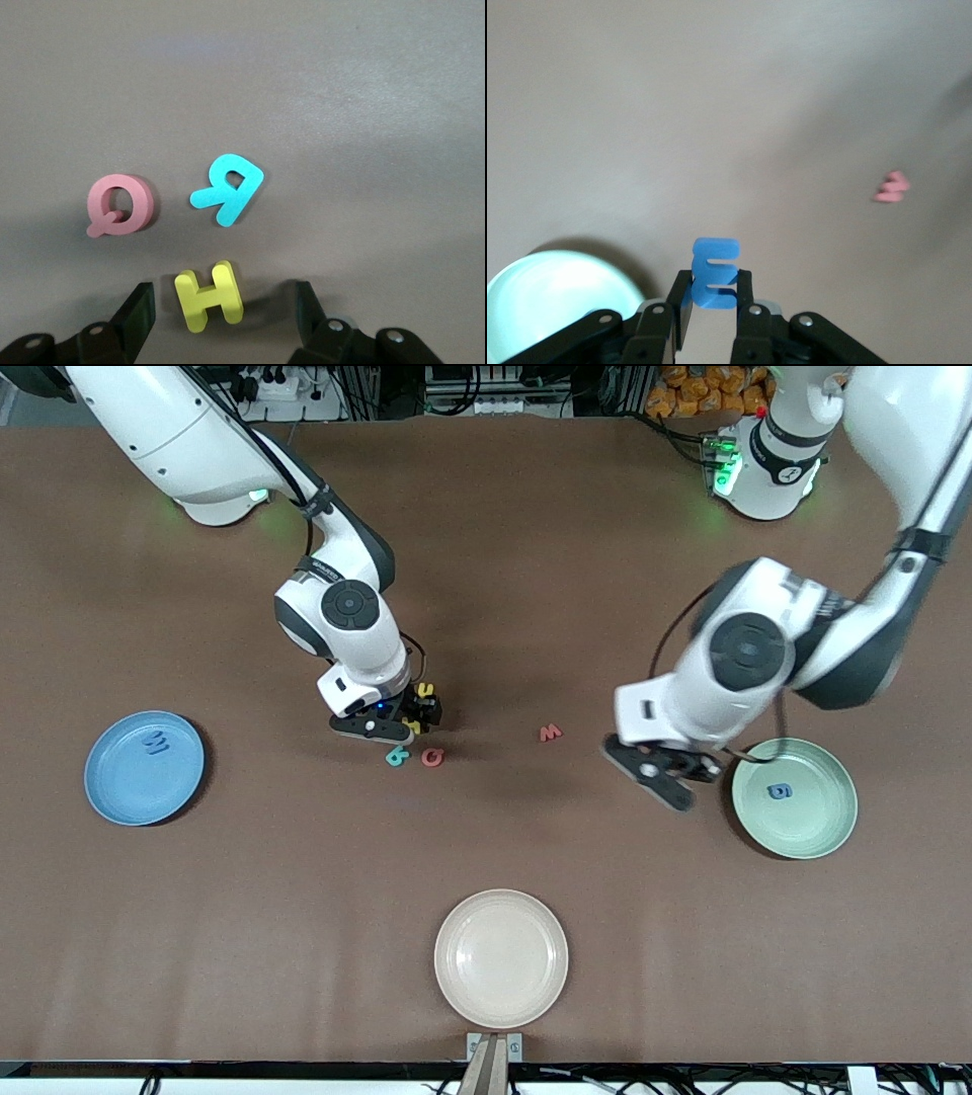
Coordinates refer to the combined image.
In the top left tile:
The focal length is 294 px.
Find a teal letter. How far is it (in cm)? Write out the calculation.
Pixel: (227, 189)
Opposite edges: (215, 206), (246, 159)
Size in pixels = sqrt((246 - 215)^2 + (206 - 159)^2) = 56 px
True size: about 2.8 cm
Depth = focal length * true size / size in pixels = 294 * 2.8 / 56 = 14.7 cm
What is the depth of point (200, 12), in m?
0.150
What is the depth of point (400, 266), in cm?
15.0
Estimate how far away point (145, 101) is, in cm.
15.4
